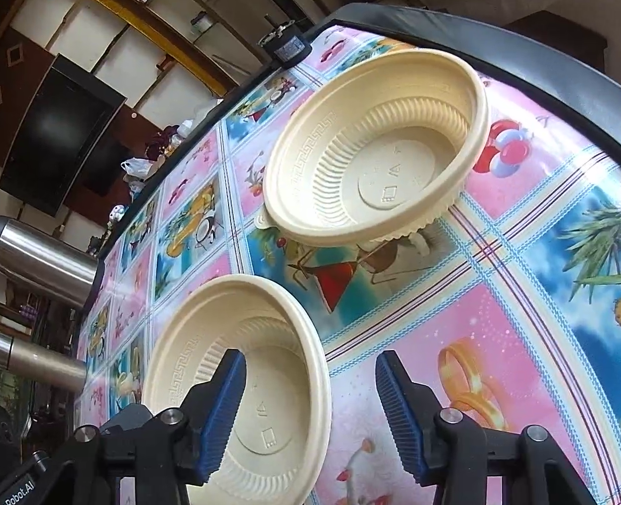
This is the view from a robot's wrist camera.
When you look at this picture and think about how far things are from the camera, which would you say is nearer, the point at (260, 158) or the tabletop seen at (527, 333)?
The tabletop seen at (527, 333), I think.

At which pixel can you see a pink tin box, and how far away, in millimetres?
I don't see the pink tin box anywhere in the frame.

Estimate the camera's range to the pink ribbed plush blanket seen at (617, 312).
There isn't a pink ribbed plush blanket in this view.

